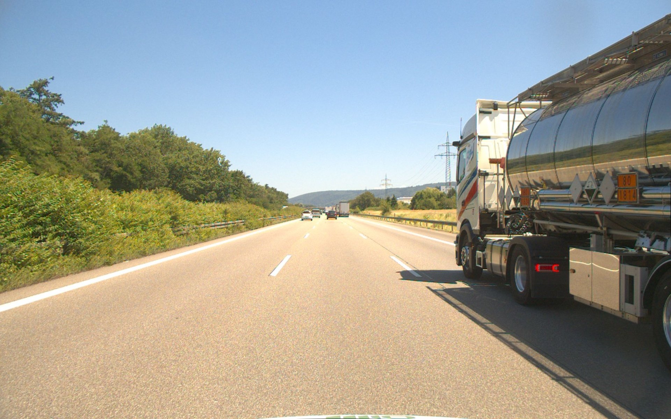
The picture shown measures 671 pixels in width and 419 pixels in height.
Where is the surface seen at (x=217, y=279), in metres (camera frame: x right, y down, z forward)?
(-2.76, 1.56, 12.63)

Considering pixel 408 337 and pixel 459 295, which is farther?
pixel 459 295

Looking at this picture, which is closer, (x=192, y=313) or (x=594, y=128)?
(x=594, y=128)

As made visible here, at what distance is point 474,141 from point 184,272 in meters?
7.58

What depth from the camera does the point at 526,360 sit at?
5932mm

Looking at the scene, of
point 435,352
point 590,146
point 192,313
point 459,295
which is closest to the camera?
point 435,352

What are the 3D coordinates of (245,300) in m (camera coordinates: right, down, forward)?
(-1.64, 1.55, 9.76)

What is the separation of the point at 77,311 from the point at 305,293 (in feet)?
12.7

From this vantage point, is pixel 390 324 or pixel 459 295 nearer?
pixel 390 324

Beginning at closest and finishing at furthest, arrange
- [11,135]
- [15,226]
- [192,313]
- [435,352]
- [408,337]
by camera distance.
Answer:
[435,352] < [408,337] < [192,313] < [15,226] < [11,135]

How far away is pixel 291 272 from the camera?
14.2 m

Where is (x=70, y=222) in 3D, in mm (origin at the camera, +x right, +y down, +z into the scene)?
(-6457, 385, 13487)

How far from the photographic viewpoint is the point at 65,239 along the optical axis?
13.2 m

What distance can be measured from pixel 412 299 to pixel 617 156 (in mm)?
4286

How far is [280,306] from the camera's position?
905cm

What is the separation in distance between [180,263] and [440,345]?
37.0ft

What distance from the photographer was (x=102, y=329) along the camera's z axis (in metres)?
7.31

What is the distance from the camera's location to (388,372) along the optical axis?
18.0 feet

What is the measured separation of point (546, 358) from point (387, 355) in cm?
169

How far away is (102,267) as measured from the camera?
47.7 feet

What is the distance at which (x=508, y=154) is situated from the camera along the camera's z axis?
1138 centimetres

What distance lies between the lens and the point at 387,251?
21688mm

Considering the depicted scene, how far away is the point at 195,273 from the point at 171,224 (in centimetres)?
939
